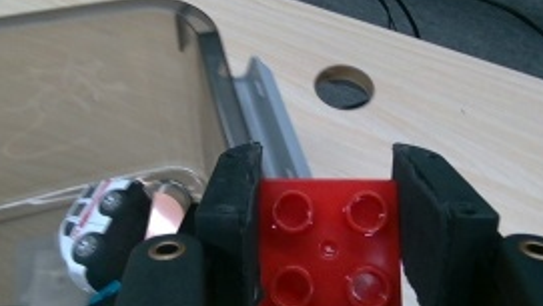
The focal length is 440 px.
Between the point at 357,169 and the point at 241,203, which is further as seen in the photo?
the point at 357,169

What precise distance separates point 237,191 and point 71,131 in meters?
0.22

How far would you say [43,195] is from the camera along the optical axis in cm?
30.0

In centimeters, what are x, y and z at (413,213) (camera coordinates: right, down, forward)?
(2.8, 1.2, 8.3)

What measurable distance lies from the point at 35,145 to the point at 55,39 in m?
0.09

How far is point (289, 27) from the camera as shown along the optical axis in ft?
1.31

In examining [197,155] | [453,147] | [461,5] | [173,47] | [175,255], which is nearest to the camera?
[175,255]

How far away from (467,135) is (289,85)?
0.482ft

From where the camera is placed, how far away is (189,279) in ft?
0.20

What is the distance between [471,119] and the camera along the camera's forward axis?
34.2cm

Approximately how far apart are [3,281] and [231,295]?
254mm

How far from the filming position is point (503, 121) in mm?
340

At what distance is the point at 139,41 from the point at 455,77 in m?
0.27

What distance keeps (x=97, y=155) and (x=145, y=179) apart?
0.04 m

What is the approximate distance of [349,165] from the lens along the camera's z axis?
317 mm

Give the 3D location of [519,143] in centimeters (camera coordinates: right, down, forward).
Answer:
(19.3, -0.8, 32.9)

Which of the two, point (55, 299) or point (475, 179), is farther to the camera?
point (475, 179)

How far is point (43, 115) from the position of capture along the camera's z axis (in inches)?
9.94

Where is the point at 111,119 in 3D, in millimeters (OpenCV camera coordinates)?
(-96, -21, 267)

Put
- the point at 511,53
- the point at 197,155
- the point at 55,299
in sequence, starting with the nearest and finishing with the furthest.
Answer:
1. the point at 55,299
2. the point at 197,155
3. the point at 511,53

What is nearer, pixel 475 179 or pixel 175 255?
pixel 175 255

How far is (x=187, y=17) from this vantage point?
21.0 centimetres

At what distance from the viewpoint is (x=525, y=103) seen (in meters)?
0.35
